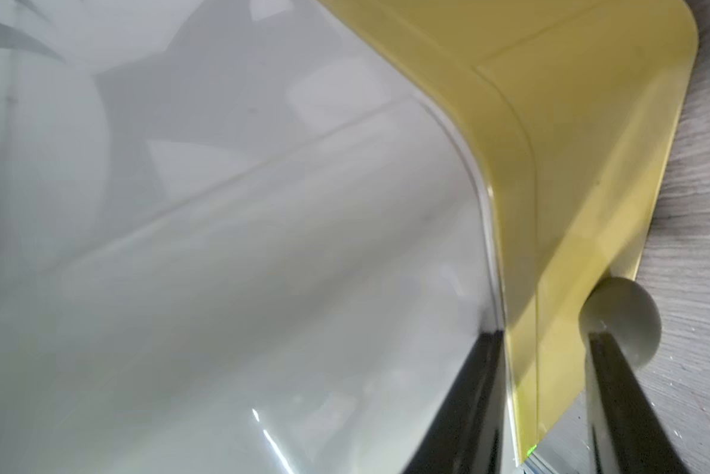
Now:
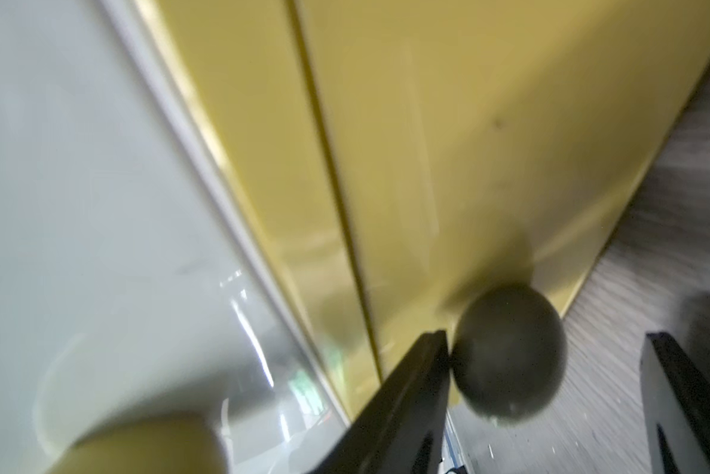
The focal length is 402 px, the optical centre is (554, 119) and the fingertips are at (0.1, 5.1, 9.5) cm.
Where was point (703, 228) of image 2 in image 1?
out of view
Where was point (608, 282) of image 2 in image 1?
[658, 251]
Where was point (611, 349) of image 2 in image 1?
[676, 296]
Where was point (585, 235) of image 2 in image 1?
[638, 225]
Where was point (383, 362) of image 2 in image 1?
[539, 373]
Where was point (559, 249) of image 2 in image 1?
[627, 241]
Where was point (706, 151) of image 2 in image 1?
[697, 142]
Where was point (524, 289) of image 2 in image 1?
[611, 279]
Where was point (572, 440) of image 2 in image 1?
[664, 384]
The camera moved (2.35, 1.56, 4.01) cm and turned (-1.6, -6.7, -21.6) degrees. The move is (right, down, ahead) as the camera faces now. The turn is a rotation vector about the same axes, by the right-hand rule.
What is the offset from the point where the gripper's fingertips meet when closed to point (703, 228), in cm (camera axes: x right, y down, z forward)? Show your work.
Same point in image 1: out of view, so can't triangulate
Depth ≈ 7.9 cm
Right of the camera = (x - centre x) * depth / focal length = (703 - 554) * 7.9 / 402 = 2.9 cm
Down from the camera = (y - centre y) * depth / focal length = (228 - 119) * 7.9 / 402 = 2.1 cm
From the fingertips = (right, down, depth) - fingertips = (2.9, 2.1, 7.9) - (0.1, 5.1, 9.5) = (2.8, -3.0, -1.6) cm
Between the fingers? no
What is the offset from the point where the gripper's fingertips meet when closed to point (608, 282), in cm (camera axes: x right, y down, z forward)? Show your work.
Same point in image 1: (658, 251)
Lens distortion: small, but non-square pixels can throw off triangulation
Depth ≈ 11.3 cm
Right of the camera ≈ 1.5 cm
Down from the camera ≈ 4.3 cm
From the fingertips = (right, down, depth) - fingertips = (1.5, 4.3, 11.3) - (0.1, 5.1, 9.5) = (1.4, -0.8, 1.8) cm
Between the fingers? no
